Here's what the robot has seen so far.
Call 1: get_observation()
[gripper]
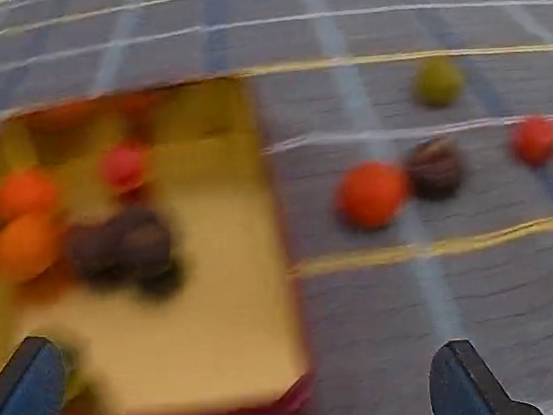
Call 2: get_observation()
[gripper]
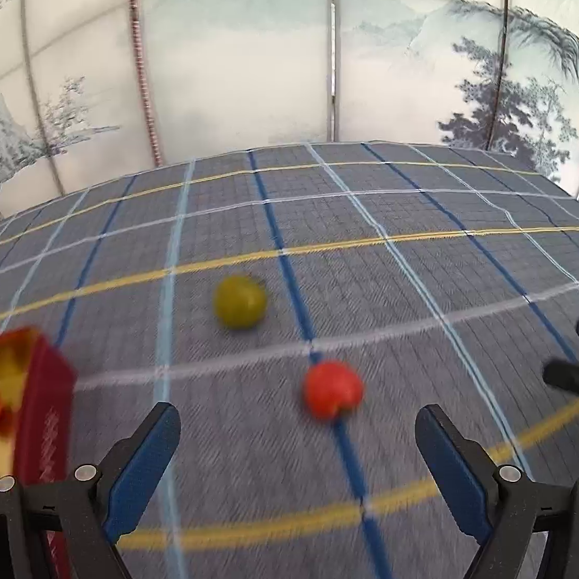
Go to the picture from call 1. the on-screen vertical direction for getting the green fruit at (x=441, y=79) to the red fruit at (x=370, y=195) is down
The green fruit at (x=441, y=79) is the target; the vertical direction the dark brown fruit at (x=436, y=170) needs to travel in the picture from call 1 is up.
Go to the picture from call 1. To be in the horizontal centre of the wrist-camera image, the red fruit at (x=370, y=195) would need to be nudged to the left.
